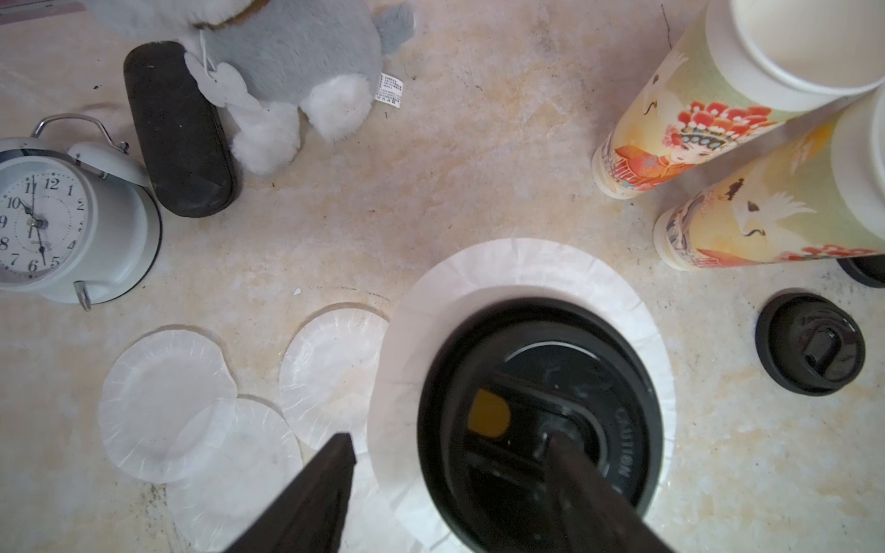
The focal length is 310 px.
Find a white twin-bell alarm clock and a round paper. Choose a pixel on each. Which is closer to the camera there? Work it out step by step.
White twin-bell alarm clock: pixel (78, 210), depth: about 24.5 cm
Round paper: pixel (167, 381), depth: about 27.8 cm
Compare the depths: 24.5 < 27.8
Closer: white twin-bell alarm clock
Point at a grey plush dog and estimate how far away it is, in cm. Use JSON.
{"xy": [302, 49], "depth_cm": 22.5}
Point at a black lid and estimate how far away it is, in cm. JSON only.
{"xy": [809, 338], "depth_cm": 28.1}
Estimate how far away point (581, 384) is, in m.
0.106
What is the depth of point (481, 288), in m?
0.122
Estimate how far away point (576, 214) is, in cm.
31.0
